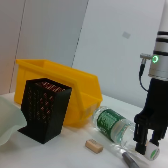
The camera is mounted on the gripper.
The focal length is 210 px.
need width of the trash can at (58, 84)
A: 96 mm
B: 55 mm
A
From where this photo was taken, how far away is the trash can at (58, 84)?
A: 292 mm
B: 465 mm
B
